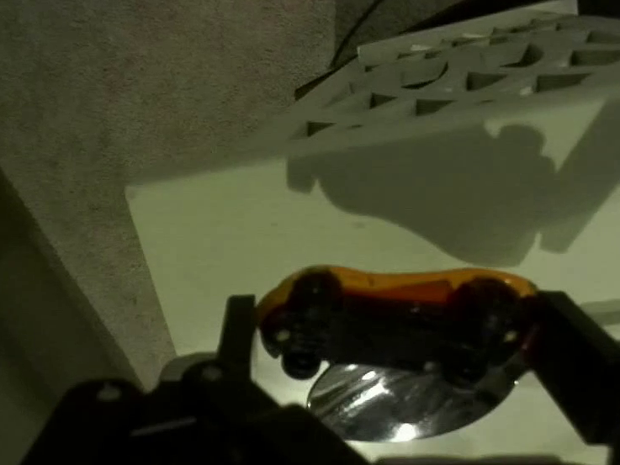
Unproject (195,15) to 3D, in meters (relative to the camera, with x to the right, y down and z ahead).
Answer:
(-0.241, -0.455, 1.300)

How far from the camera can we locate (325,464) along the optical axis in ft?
0.28

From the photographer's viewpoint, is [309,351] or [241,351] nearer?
[241,351]

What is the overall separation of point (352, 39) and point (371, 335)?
1.17m

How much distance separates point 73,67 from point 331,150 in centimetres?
136.5

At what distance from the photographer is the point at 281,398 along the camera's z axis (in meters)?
0.21

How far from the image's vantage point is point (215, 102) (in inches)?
53.14

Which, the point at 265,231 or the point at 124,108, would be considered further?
the point at 124,108

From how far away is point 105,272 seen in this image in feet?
5.05

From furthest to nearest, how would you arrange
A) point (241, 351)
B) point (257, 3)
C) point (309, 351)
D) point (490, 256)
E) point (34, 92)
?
point (34, 92) > point (257, 3) > point (490, 256) > point (309, 351) > point (241, 351)

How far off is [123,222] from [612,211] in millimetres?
1416

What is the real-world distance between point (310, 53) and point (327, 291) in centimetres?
119.0

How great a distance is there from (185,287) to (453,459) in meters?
0.11

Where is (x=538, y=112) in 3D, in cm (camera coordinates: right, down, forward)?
(6.2, -3.2, 17.1)

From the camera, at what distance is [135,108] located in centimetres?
139.0

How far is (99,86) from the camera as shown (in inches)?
54.70

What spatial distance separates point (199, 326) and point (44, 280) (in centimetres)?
140.0

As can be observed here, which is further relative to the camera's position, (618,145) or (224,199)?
(224,199)

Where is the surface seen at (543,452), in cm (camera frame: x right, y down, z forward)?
(7.6, 7.2, 20.4)

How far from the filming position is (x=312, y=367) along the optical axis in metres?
0.16

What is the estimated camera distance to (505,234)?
183mm

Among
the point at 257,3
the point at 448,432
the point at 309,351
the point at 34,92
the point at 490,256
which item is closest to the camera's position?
the point at 309,351

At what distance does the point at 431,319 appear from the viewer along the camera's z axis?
0.502 feet
